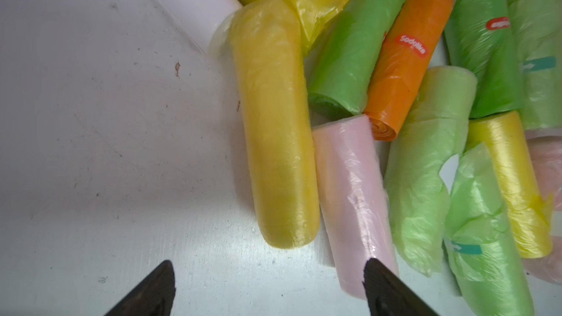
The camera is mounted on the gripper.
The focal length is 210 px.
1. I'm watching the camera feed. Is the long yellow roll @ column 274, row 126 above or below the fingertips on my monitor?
Above.
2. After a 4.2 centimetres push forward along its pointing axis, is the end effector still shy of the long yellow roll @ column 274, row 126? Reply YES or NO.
YES.
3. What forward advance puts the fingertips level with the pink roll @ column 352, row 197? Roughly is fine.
6 centimetres.
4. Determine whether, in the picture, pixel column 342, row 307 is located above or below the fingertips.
Below.
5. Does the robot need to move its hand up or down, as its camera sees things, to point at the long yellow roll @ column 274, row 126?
Up.
